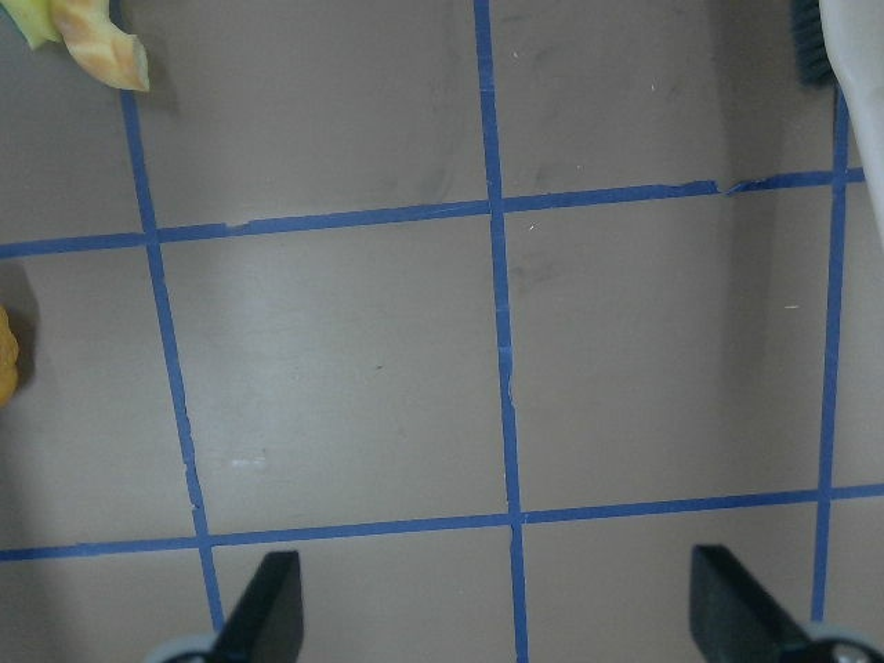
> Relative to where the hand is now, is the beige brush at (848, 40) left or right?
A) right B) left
A
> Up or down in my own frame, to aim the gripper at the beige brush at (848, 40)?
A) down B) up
B
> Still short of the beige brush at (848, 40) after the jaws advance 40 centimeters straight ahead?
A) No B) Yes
A
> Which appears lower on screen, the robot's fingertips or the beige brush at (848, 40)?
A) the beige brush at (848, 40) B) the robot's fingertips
B
